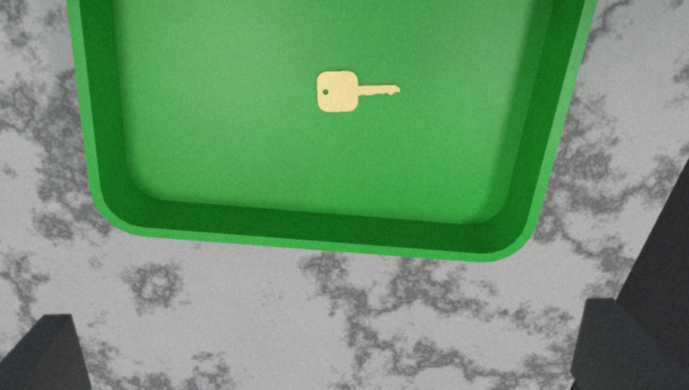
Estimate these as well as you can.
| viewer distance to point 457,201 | 15 inches. |
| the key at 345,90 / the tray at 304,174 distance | 3 inches. |
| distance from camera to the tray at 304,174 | 14 inches. |
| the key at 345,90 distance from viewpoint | 13 inches. |
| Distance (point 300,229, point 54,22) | 8 inches. |
